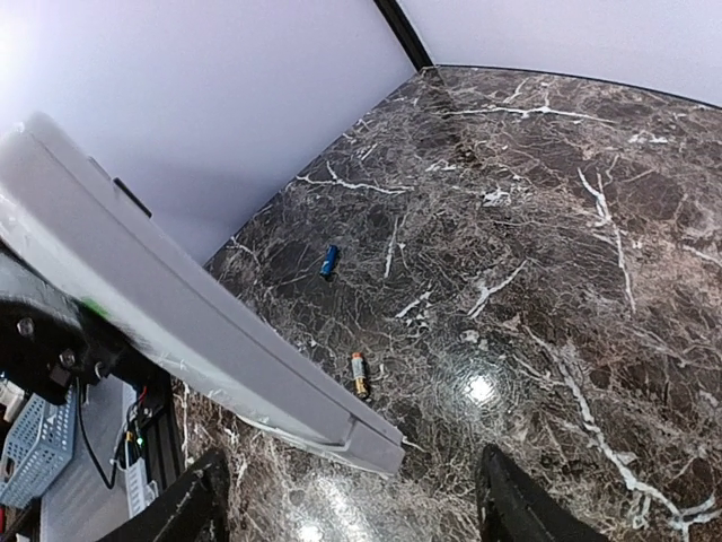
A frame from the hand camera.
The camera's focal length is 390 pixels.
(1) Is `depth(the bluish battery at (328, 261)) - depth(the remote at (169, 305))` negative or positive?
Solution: Positive.
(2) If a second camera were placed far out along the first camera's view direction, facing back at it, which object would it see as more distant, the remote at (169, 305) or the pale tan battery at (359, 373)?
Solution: The remote.
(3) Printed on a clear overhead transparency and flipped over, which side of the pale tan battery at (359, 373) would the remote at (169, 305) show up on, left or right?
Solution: Right.
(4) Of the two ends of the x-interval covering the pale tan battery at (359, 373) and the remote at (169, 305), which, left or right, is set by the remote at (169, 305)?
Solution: Left.
